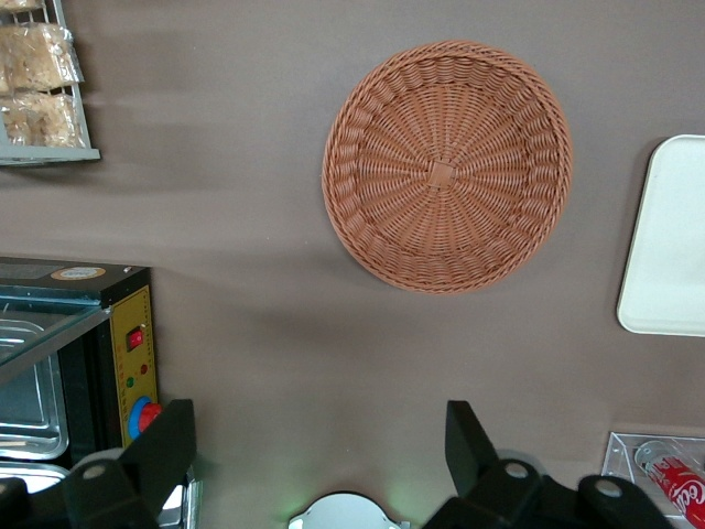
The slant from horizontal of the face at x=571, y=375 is 0°.
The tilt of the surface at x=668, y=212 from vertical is 89°.
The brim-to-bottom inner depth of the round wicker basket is 5 centimeters.
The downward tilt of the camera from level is 75°.
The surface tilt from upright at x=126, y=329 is 1°.
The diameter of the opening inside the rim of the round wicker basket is 28 centimeters.
